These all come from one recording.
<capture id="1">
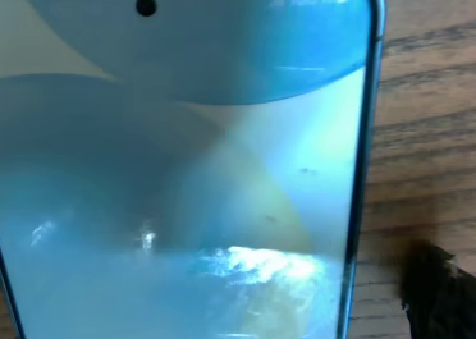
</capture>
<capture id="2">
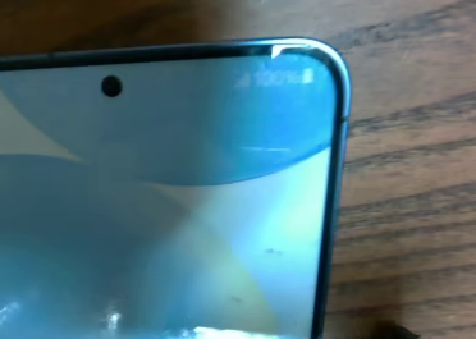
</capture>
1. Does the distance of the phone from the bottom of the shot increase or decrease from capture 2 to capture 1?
Increase
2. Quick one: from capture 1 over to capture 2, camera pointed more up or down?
Up
